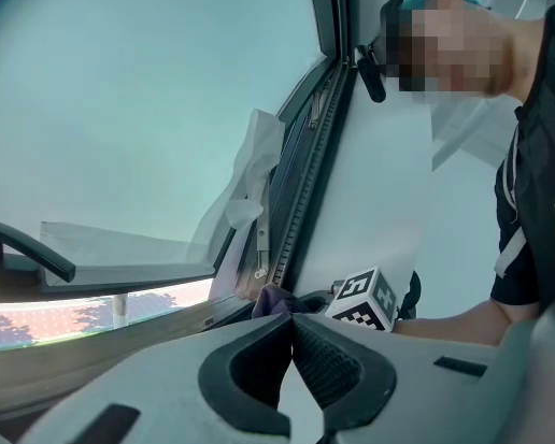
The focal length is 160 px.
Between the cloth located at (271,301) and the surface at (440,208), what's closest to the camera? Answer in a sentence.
When the cloth located at (271,301) and the surface at (440,208) are compared by distance to the camera, the closer is the cloth located at (271,301).
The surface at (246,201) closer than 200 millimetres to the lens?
no
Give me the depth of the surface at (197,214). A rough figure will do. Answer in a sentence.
The depth at the surface at (197,214) is 323 millimetres.
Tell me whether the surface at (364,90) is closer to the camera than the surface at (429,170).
no
